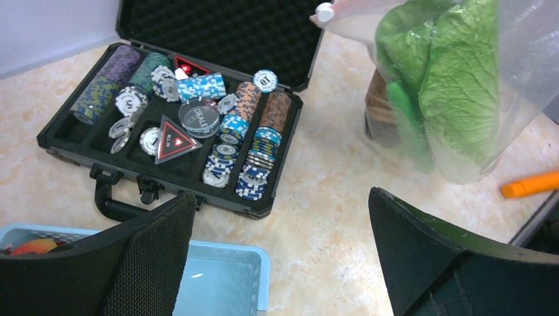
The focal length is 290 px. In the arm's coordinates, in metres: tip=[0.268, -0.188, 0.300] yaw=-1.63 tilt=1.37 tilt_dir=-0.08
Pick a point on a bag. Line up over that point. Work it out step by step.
Bag: pixel (465, 52)
Where the gripper would land: (263, 258)
Error right in the image ≈ 0.155 m
Error up in the image ≈ 0.140 m
Image right, in the arm's axes = (cos(yaw), sin(yaw)) = (cos(-1.63), sin(-1.63)) = (-0.059, -0.998)
Image up, in the arm's axes = (-sin(yaw), cos(yaw)) = (0.998, -0.059)
Move = error right * image right + error up * image up = 0.155 * (-0.059, -0.998) + 0.140 * (0.998, -0.059) = (0.131, -0.163) m
Target = tip + move = (0.268, -0.188) + (0.131, -0.163) = (0.399, -0.351) m
Distance to move = sqrt(0.131^2 + (-0.163)^2) = 0.209 m
Already lined up (within 0.02 m)? 0.209 >= 0.02, so no
